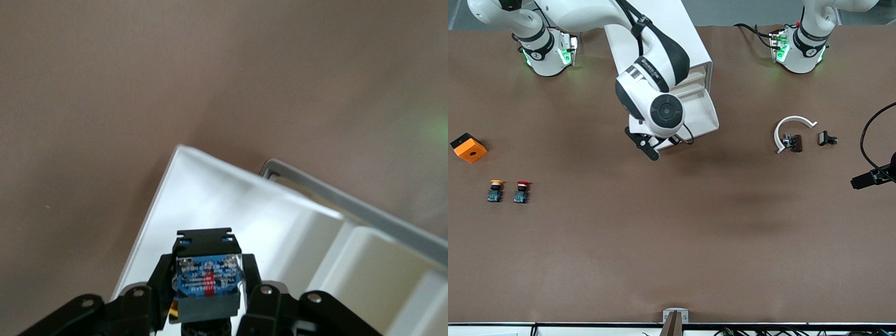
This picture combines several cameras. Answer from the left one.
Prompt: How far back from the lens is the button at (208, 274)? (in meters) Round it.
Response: 0.14 m.

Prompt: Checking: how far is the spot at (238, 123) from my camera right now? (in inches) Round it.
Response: 13 in.

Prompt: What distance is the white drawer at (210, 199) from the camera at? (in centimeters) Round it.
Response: 32 cm.

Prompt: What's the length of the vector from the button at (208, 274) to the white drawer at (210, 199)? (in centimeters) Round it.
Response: 19 cm.

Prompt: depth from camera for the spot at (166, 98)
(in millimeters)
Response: 286 mm.

